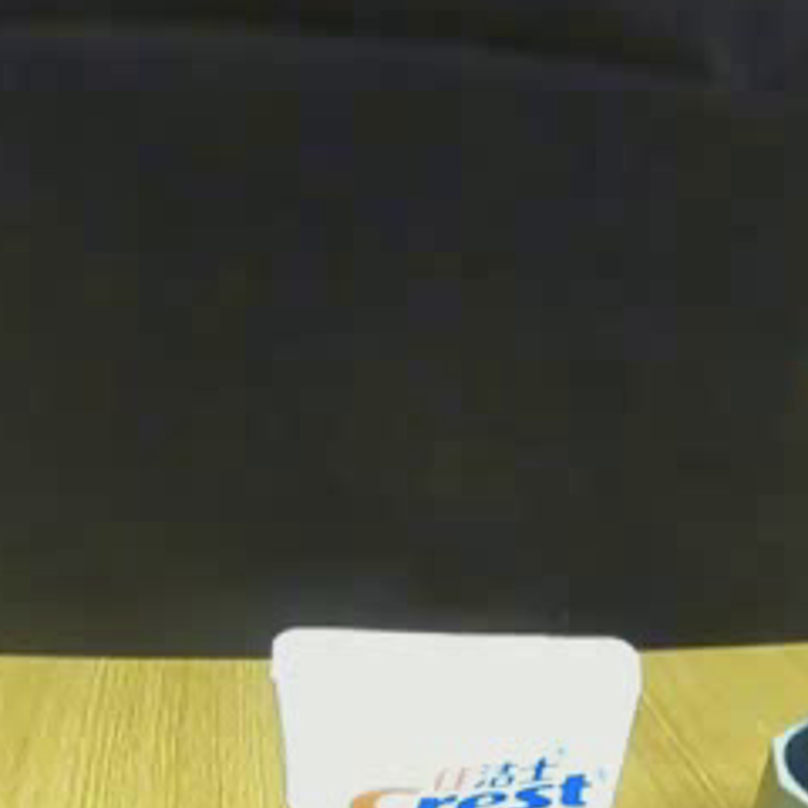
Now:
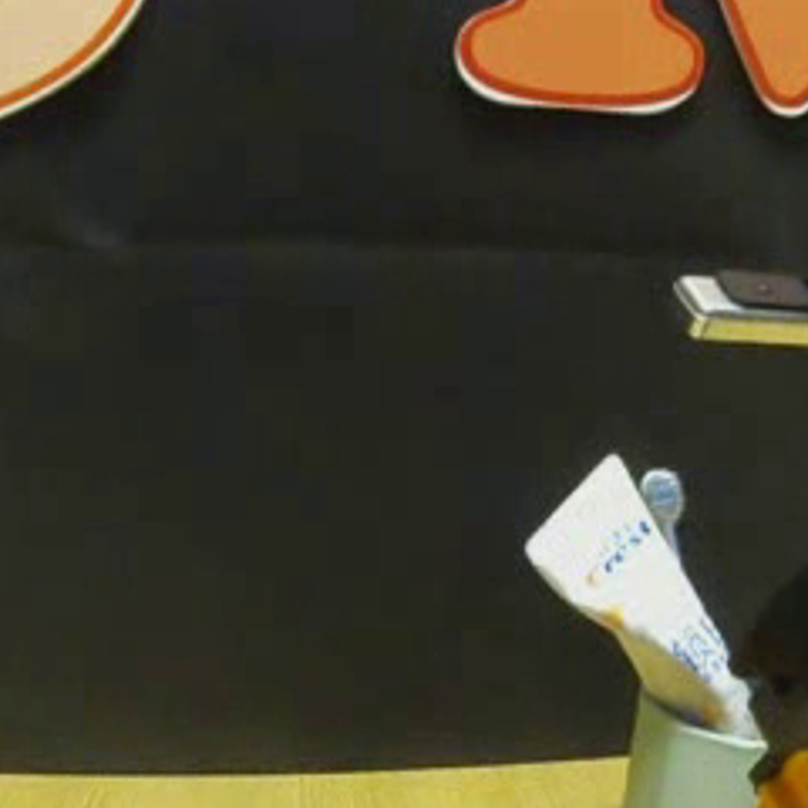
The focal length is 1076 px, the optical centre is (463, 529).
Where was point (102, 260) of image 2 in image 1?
out of view
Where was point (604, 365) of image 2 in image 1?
[484, 182]
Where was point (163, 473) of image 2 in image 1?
out of view
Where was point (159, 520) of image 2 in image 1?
out of view
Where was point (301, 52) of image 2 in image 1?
out of view
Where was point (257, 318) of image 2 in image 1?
[43, 119]
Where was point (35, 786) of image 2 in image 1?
out of view
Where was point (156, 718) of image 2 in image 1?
out of view
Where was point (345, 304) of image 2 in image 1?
[151, 103]
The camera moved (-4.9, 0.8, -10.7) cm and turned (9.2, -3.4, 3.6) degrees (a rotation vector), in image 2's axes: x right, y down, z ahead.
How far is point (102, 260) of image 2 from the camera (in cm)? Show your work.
In image 1: out of view, so can't triangulate
Depth by eye ≈ 48.4 cm
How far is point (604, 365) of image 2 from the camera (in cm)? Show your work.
In image 1: (484, 182)
Lens distortion: too large to triangulate
Depth by eye ≈ 54.4 cm
